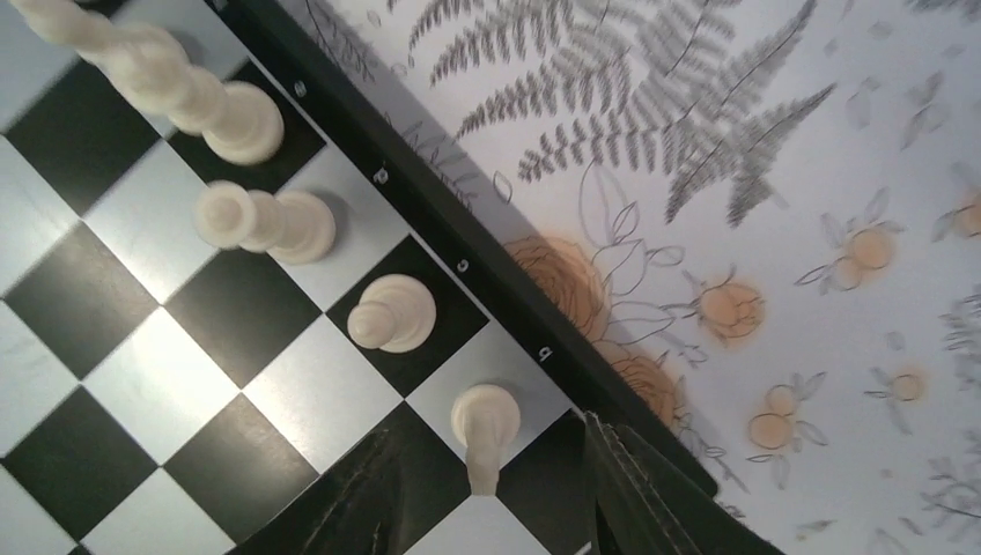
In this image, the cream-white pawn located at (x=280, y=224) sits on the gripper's left.
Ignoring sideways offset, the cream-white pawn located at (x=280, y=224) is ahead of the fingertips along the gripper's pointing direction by 0.027 meters.
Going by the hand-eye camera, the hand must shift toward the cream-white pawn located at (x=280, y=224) up.
